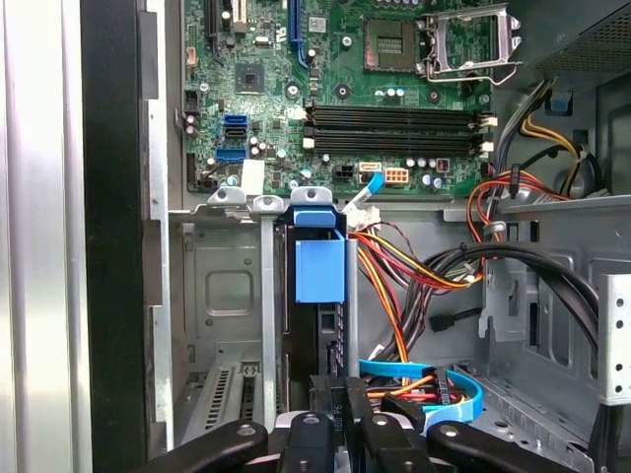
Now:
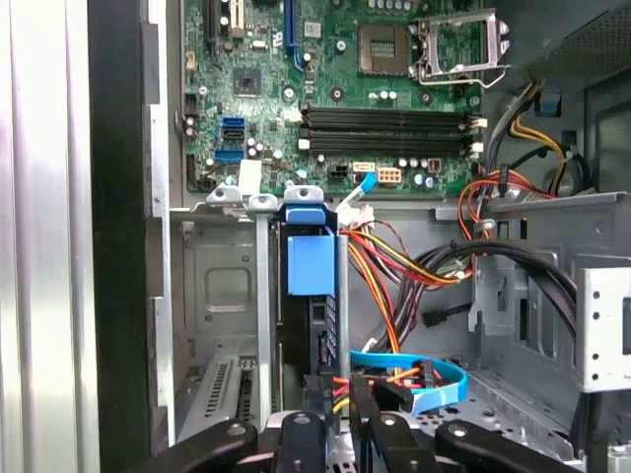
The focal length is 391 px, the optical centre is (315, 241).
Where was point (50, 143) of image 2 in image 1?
[46, 141]
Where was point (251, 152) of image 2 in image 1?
[254, 151]
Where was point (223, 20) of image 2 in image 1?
[225, 14]
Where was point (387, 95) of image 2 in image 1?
[395, 92]
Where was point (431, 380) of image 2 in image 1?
[446, 393]
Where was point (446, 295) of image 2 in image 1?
[454, 299]
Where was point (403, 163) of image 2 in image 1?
[411, 162]
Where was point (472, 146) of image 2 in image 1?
[482, 145]
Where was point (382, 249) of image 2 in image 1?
[389, 252]
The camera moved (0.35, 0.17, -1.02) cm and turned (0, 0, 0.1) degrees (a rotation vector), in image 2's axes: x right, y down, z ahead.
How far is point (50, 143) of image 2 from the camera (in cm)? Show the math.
In image 1: (46, 141)
Lens distortion: small
Corrected for the turn = (46, 141) rotated by (0, 0, -0.1) degrees = (46, 141)
Shift in x = 46 - 50 = -4 px, too small to triangulate
Depth by eye: about 30.4 cm
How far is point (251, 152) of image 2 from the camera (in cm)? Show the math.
In image 1: (254, 151)
Lens distortion: small
Corrected for the turn = (254, 151) rotated by (0, 0, -0.1) degrees = (254, 151)
Shift in x = 254 - 251 = 3 px, too small to triangulate
Depth by eye: about 29.5 cm
